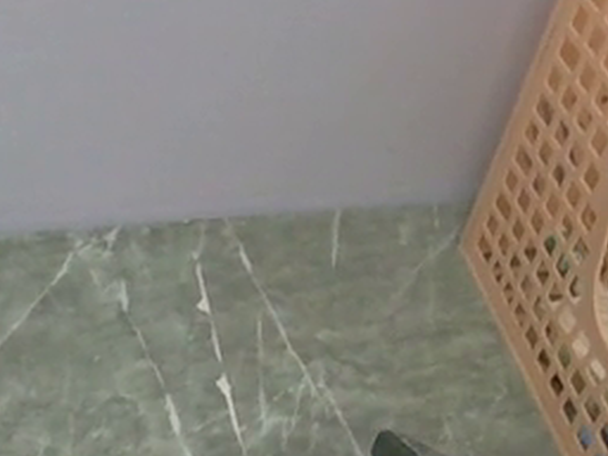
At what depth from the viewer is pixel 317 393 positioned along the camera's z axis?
2.075 feet

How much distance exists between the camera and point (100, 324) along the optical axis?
64.5 centimetres

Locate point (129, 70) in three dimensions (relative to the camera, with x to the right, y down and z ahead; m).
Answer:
(-0.118, -0.107, 0.635)

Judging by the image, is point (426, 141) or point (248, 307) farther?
point (426, 141)

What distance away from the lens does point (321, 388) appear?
636mm

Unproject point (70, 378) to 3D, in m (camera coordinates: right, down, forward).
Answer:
(-0.156, 0.100, 0.605)

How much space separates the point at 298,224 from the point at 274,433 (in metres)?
0.20

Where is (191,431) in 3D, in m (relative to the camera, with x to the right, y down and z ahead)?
(-0.072, 0.131, 0.592)

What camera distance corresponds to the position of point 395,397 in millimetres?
640

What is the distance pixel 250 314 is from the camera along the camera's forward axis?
67.3 centimetres

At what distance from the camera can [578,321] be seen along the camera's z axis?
0.61 m

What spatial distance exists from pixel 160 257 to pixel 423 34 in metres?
0.24

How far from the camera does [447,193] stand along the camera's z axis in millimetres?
793

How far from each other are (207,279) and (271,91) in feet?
0.47

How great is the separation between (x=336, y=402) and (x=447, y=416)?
0.07m

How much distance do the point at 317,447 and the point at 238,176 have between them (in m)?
0.23

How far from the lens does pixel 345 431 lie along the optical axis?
61.3 cm

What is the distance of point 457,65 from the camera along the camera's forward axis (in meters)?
0.71

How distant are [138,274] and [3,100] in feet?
0.52
